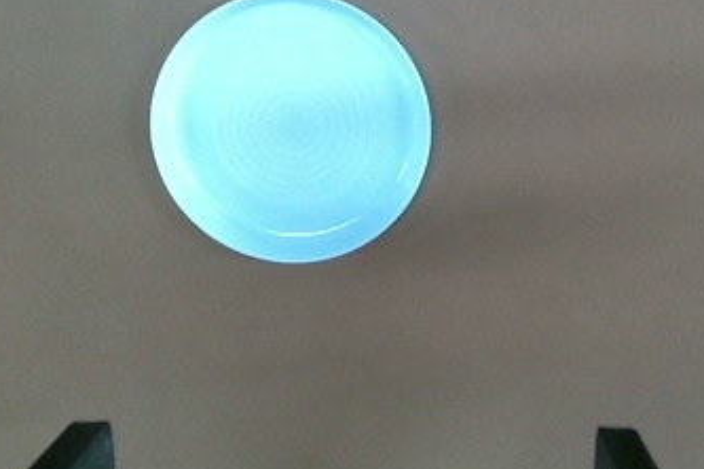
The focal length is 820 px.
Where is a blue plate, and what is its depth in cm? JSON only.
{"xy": [288, 113], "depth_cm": 55.0}
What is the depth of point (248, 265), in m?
0.579
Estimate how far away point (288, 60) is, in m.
0.541
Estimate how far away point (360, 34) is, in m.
0.536
